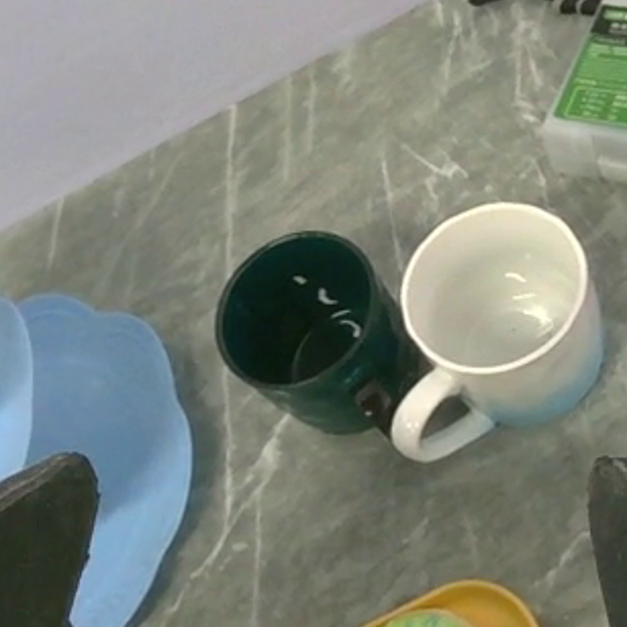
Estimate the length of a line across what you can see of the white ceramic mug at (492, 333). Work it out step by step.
Real size ~ 9.3 cm
Edges: (406, 327), (602, 341)
Apparent size = sqrt((602 - 406)**2 + (341 - 327)**2) = 196 px
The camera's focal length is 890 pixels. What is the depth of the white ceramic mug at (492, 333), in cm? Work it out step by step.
Distance from the camera = focal length * real size / apparent size = 890 * 9.3 / 196 = 42.2 cm
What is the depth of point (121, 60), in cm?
59.6
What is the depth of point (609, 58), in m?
0.49
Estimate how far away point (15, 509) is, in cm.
11.8
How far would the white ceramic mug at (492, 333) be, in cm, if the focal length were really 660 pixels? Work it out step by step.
Distance from the camera = focal length * real size / apparent size = 660 * 9.3 / 196 = 31.3 cm
